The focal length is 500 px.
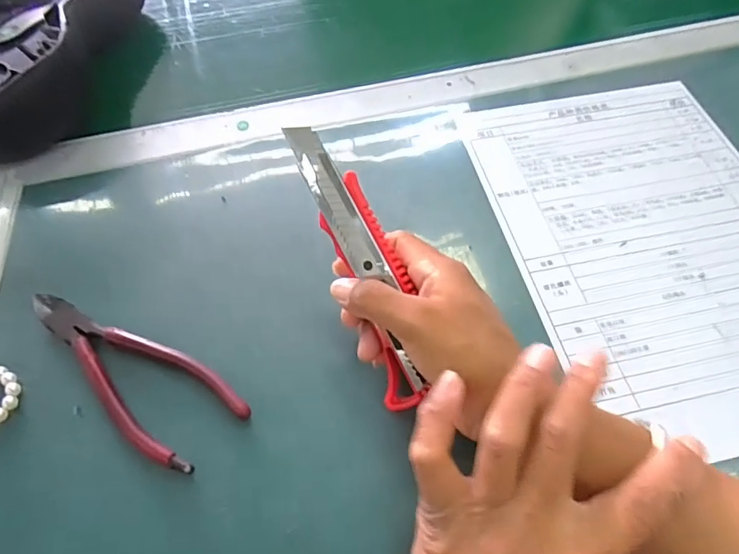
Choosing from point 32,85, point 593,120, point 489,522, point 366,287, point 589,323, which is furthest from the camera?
point 593,120

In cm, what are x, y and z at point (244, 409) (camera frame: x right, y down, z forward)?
(-7.1, 7.5, 28.4)

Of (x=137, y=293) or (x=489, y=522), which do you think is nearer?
(x=489, y=522)

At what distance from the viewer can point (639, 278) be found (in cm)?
34.0

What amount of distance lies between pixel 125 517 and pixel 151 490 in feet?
0.06

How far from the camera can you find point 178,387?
0.29m

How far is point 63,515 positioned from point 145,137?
283mm

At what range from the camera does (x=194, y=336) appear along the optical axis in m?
0.32

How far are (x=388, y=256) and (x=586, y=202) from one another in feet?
0.61

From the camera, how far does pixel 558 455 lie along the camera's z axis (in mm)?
194

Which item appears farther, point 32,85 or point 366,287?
point 32,85

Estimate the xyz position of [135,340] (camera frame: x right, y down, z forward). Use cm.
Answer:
(-14.1, 3.8, 30.3)

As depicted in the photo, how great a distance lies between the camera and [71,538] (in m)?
0.26

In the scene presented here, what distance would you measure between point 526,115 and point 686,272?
0.18m

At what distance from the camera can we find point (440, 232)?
1.186 feet

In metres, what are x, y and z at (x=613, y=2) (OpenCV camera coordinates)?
(0.509, -0.573, 1.050)

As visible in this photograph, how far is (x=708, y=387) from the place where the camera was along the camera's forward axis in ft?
0.99

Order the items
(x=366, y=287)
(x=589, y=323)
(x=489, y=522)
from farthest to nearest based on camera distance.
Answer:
(x=589, y=323)
(x=366, y=287)
(x=489, y=522)

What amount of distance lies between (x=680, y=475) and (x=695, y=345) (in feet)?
0.49

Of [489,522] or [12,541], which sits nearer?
[489,522]

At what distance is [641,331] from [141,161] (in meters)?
0.39

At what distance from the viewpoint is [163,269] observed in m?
0.34

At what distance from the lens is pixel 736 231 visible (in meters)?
0.36
